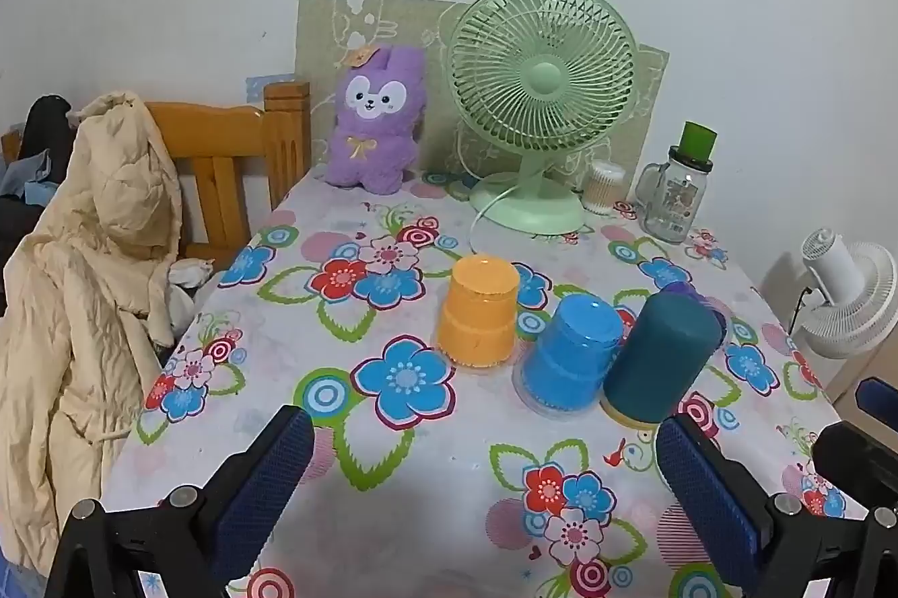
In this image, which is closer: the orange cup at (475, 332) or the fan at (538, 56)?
the orange cup
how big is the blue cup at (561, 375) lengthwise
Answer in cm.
~9.9 cm
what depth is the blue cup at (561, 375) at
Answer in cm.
~30.3 cm
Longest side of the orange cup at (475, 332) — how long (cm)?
~9.2 cm
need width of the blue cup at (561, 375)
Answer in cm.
~6.0 cm
